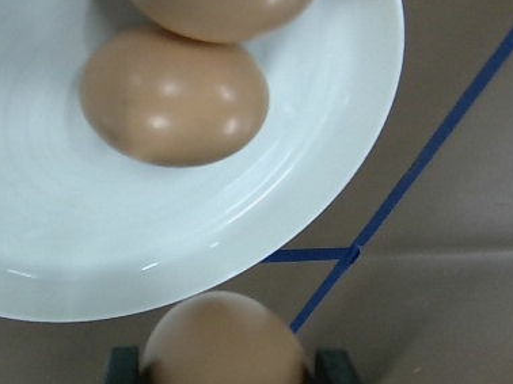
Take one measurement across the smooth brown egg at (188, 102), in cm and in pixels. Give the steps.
Actual size ≈ 5.4 cm
Edges: (82, 79), (263, 119)
Apparent size = √((263 − 82)² + (119 − 79)²) = 185 px
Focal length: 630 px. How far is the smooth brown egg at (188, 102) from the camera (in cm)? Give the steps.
Distance = focal length × actual size ÷ apparent size = 630 × 5.4 ÷ 185 = 18.4 cm
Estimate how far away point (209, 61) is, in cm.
17.3
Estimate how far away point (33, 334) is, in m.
0.297
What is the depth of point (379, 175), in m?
0.293
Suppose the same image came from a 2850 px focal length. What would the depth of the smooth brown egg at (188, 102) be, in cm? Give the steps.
Distance = focal length × actual size ÷ apparent size = 2850 × 5.4 ÷ 185 = 83.2 cm
